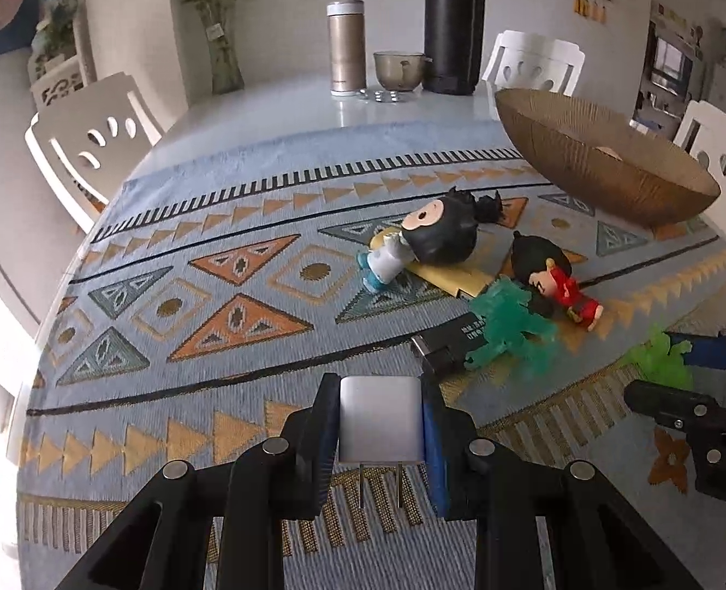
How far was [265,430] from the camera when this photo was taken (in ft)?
0.446

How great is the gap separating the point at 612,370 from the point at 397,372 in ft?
0.391

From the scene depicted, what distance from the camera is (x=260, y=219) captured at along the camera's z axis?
0.251m

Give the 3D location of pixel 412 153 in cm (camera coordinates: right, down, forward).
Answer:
(5.1, -14.8, 32.7)

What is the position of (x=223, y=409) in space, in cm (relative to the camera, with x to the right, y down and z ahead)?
(-6.6, 5.4, 14.3)

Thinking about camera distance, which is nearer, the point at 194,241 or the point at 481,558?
the point at 481,558

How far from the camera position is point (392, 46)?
0.812 m

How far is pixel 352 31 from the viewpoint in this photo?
0.468 metres

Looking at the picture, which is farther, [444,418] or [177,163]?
[177,163]

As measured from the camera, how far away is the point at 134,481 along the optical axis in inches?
4.44

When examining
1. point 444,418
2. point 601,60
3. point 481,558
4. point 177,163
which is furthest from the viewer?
point 601,60

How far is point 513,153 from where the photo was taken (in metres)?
0.335

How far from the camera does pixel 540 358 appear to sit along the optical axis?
0.452ft

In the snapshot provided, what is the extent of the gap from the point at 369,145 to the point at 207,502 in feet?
1.178

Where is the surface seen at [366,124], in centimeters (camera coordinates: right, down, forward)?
(0.3, -22.4, 40.2)

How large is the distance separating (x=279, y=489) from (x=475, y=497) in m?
0.045

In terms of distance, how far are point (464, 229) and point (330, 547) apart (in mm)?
151

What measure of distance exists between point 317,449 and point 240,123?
52.7 cm

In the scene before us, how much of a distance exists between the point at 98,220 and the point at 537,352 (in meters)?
0.423

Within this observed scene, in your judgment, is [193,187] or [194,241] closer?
[194,241]

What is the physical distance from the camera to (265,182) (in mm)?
296

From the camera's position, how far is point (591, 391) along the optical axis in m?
0.136

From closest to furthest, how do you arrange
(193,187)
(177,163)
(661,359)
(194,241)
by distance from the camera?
1. (661,359)
2. (194,241)
3. (193,187)
4. (177,163)
